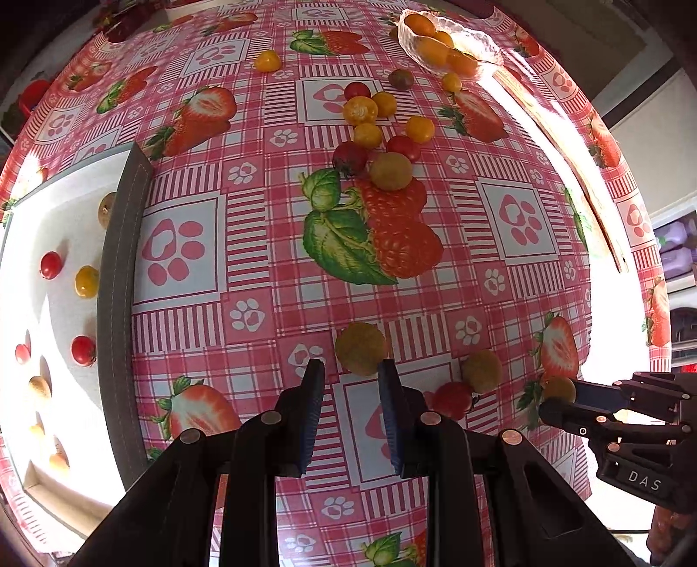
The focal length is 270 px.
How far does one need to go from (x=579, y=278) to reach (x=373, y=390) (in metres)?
0.214

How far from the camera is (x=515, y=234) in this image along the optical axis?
0.176 metres

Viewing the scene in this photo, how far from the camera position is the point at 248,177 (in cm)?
15.4

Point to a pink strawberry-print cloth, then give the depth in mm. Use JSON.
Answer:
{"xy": [270, 244], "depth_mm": 148}

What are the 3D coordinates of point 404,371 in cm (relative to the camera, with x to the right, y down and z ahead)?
(3.0, 4.2, 14.6)

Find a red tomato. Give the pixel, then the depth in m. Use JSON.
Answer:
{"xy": [453, 399], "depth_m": 0.130}

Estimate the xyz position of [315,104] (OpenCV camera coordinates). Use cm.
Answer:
(-2.8, -15.4, 17.3)

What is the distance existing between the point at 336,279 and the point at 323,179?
0.220ft

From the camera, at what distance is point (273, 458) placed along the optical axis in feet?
0.198

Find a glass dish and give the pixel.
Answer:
(449, 44)

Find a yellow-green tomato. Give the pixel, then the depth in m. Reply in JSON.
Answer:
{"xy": [360, 348], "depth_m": 0.134}

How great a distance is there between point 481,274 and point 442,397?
84 mm

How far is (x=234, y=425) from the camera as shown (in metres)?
0.127

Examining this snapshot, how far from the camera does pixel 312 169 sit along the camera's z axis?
0.161 m

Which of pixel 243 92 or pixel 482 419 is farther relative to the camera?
pixel 243 92

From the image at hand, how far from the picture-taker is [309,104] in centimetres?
17.2

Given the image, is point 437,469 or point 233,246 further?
point 233,246

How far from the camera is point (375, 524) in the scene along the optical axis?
0.410 feet

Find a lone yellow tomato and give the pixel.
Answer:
(267, 61)

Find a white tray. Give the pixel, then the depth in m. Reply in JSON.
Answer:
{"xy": [126, 271], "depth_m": 0.123}

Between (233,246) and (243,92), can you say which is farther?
(243,92)

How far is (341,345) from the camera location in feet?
0.450

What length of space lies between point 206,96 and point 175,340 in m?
0.207
